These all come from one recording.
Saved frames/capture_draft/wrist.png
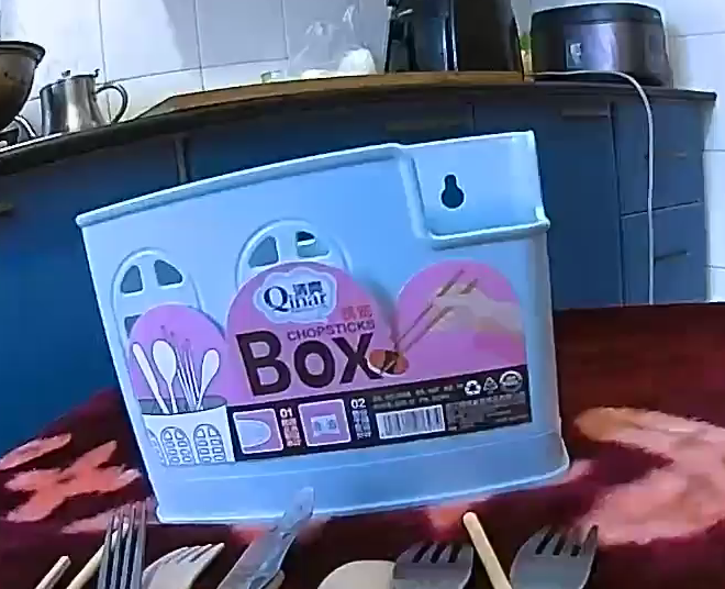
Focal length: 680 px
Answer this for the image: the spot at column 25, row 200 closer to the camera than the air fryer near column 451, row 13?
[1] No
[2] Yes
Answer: [2]
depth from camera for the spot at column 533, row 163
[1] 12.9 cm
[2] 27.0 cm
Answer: [2]
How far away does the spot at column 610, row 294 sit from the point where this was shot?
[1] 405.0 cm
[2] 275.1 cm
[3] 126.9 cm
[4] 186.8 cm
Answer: [3]
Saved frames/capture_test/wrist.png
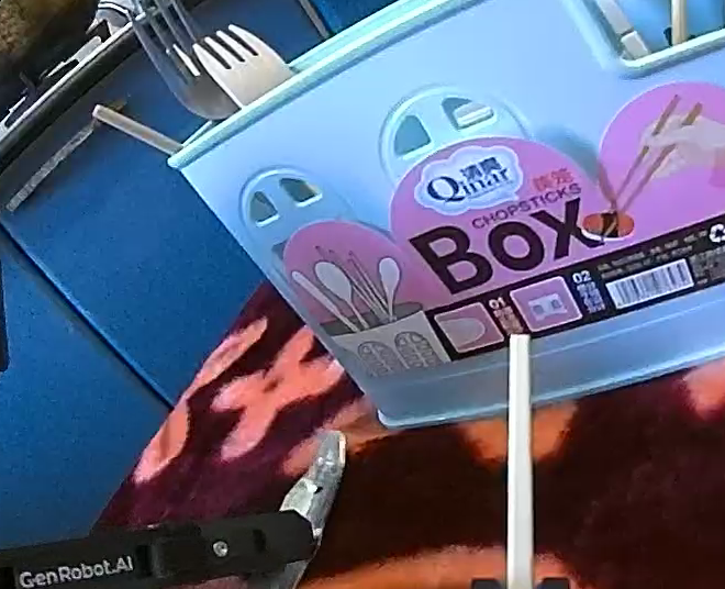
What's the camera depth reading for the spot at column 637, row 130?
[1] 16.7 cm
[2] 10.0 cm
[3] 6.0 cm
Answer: [1]
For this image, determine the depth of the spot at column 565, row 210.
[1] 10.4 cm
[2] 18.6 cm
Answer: [2]
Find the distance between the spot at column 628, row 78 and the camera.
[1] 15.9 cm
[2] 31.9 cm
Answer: [1]
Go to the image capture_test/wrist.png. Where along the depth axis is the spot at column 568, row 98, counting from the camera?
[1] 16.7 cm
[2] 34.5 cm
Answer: [1]
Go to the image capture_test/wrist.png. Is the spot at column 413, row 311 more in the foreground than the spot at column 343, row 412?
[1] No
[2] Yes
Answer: [2]
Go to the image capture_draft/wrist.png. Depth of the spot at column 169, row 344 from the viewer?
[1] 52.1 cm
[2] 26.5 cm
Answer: [2]
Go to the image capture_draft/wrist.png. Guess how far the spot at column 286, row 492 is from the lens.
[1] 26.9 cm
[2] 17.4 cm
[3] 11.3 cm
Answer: [1]
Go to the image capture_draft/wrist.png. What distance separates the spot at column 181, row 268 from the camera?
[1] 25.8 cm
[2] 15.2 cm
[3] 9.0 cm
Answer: [1]
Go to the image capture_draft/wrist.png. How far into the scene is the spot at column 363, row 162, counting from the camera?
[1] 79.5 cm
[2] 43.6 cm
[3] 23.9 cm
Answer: [3]
